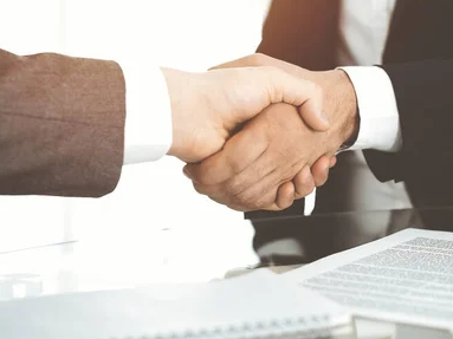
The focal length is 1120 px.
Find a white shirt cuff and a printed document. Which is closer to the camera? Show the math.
White shirt cuff: pixel (146, 115), depth ≈ 122.3 cm
Printed document: pixel (420, 281), depth ≈ 99.7 cm
Comparison: 99.7 < 122.3
Closer: printed document
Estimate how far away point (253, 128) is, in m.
1.405
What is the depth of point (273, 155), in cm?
143.0
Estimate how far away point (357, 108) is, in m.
1.555
